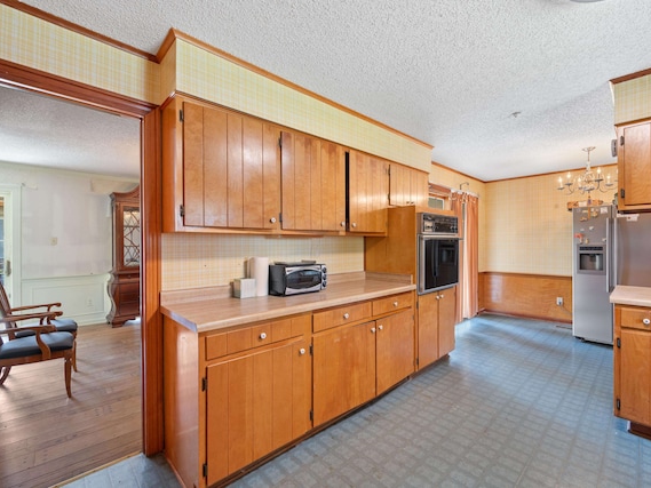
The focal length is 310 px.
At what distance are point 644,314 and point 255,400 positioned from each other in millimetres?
2626

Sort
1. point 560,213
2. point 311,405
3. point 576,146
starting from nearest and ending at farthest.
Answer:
point 311,405, point 576,146, point 560,213

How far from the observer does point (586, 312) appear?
3959 mm

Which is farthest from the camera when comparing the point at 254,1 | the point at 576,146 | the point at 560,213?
the point at 560,213

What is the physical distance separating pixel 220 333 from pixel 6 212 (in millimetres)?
4942

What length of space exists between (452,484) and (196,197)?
223 cm

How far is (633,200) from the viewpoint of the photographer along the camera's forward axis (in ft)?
7.38

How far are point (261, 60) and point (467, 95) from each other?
166cm

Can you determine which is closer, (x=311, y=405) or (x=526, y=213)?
(x=311, y=405)

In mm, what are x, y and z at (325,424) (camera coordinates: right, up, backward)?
(6, -1308, -2220)

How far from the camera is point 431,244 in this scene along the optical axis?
9.94 ft

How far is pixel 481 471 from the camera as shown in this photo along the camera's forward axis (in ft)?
5.79

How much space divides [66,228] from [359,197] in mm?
4794

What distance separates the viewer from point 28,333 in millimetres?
3128

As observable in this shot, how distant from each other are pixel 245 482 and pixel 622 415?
2.58 meters

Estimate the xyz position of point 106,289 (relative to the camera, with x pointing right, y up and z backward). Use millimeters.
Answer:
(-3573, -752, -5232)

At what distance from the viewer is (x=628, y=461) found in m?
1.78

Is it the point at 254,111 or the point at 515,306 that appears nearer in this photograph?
the point at 254,111

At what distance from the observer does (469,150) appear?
3.90m

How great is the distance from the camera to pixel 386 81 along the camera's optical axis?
2.32 m

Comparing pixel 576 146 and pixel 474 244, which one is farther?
pixel 474 244

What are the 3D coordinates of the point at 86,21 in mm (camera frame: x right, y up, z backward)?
(-1293, 1213, -1736)

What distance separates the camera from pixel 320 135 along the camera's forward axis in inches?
103
